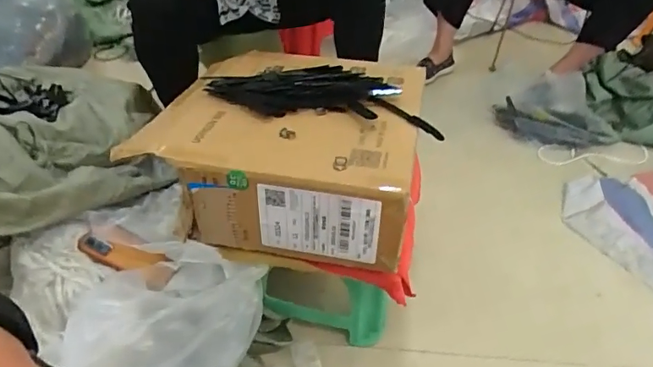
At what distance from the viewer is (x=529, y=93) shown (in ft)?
4.454

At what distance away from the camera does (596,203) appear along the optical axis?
1.092 meters

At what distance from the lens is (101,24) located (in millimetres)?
1788

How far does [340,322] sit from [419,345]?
0.152m

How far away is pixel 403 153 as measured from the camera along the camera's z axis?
1.895 feet

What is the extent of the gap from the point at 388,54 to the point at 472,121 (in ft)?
1.191

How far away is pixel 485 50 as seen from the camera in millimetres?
1689

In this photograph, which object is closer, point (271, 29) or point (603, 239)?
point (603, 239)

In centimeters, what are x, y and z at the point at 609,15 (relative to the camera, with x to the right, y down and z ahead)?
(77.1, -45.8, 127.9)

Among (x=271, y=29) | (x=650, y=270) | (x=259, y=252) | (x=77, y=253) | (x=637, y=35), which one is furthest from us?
(x=637, y=35)

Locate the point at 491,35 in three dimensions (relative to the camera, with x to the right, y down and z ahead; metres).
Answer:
(0.645, -0.576, 1.831)

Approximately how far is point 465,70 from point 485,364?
3.605 ft

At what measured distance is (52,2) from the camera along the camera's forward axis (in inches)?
60.70

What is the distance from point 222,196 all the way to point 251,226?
57mm

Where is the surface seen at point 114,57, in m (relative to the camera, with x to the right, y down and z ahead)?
(-0.718, -0.428, 1.590)

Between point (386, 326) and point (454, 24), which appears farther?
point (454, 24)

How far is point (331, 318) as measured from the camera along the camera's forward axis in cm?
76.1

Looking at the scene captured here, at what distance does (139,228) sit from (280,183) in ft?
1.248

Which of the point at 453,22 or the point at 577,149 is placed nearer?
the point at 577,149

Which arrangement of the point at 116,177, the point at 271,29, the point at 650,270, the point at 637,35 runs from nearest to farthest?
the point at 116,177
the point at 650,270
the point at 271,29
the point at 637,35

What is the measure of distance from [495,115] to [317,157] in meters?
1.009

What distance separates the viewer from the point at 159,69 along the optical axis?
1282mm

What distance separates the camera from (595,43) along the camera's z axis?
4.442 ft
